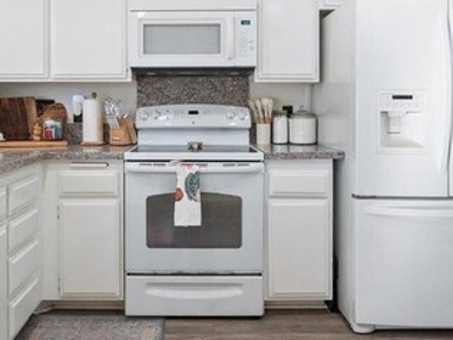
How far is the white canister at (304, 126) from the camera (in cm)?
284.8
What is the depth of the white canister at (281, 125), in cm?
291.4
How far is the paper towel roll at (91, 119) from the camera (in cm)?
290.4
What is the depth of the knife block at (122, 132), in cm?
290.2
